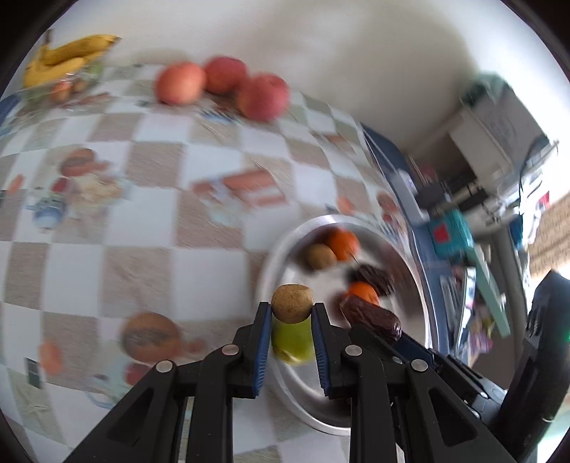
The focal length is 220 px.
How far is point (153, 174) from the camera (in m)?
0.176
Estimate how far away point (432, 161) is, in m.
0.570
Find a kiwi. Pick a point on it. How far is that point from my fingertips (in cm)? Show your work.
Where the fingertips would meet: pixel (288, 307), depth ≈ 13.1 cm
Kiwi: pixel (292, 303), depth ≈ 11.6 cm
Ahead = object depth − fingertip depth = 11.6 − 13.1 = -1.5 cm
Right of the fingertips ≈ 0.3 cm
Down from the fingertips ≈ -0.7 cm
Straight-line distance = √(ahead² + right² + down²) = √((-1.5)² + 0.3² + (-0.7)²) = 1.7 cm
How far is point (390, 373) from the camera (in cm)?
6.7
